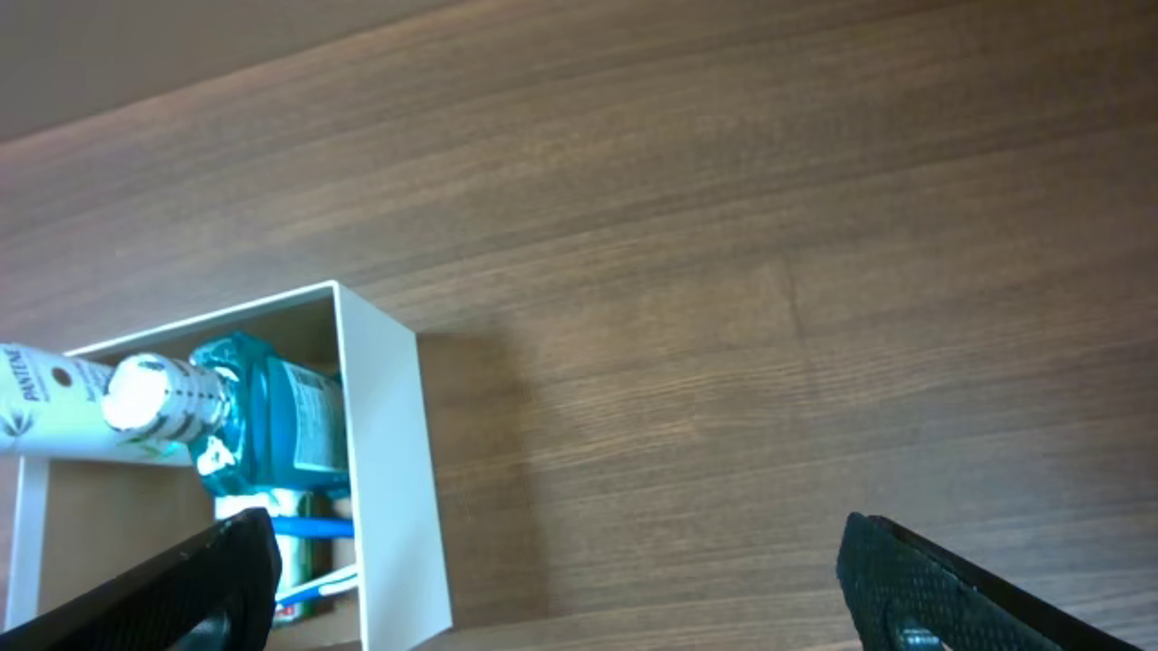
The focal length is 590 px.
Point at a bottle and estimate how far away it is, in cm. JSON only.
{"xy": [236, 404], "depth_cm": 25.5}
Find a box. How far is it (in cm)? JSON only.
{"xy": [105, 514], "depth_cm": 34.2}
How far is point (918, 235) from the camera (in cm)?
36.8
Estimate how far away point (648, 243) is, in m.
0.40
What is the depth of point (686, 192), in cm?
40.2
